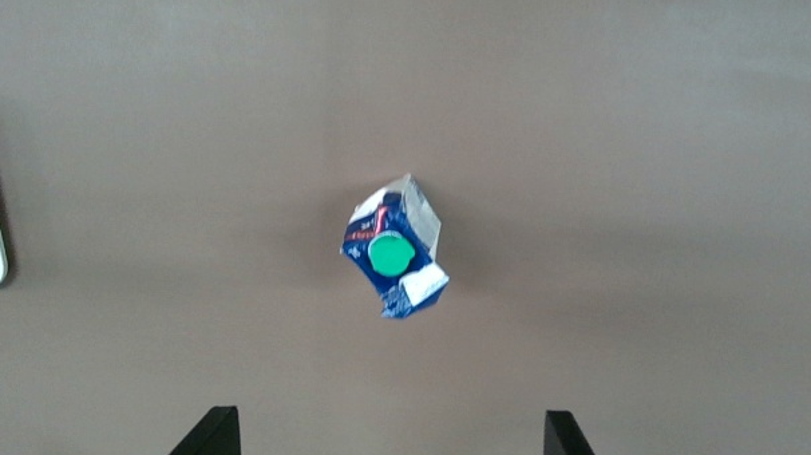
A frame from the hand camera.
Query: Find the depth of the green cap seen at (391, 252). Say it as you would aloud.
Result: Three hundred ninety-six millimetres
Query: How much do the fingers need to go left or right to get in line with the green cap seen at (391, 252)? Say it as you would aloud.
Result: Left by eighteen millimetres
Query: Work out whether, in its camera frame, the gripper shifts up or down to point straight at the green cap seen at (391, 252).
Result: Up
